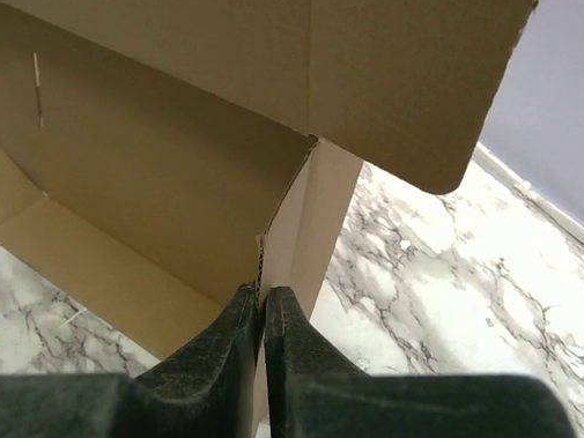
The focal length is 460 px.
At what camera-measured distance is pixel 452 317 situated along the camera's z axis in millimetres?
342

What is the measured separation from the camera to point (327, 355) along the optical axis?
0.286 feet

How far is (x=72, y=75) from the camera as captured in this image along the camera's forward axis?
28.3 cm

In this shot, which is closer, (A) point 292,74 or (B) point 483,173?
(A) point 292,74

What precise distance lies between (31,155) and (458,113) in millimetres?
351

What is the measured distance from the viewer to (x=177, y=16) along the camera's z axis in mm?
153

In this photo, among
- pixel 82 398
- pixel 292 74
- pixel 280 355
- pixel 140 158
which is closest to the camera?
pixel 82 398

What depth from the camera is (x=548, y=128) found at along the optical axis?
44.5 centimetres

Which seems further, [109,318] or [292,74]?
[109,318]

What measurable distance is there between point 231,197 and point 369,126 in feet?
0.442

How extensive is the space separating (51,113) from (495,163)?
1.387 ft

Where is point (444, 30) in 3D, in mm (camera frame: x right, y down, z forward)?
(34, -42, 103)

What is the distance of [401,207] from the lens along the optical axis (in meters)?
0.421

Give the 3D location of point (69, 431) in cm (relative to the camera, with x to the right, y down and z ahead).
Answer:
(-1.6, 1.5, 3.1)

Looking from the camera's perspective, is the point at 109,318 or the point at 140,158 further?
the point at 109,318

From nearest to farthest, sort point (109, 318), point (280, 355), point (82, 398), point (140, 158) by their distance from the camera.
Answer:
point (82, 398) → point (280, 355) → point (140, 158) → point (109, 318)

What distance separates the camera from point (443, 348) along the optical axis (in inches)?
12.71

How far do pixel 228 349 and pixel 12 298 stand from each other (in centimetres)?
29.6

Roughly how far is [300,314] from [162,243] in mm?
220

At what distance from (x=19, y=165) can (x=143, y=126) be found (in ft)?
0.609

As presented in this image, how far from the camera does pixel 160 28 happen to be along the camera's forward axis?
0.524 feet

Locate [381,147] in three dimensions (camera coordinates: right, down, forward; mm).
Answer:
(25, -20, 129)

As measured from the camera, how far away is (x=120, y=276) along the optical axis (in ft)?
1.074
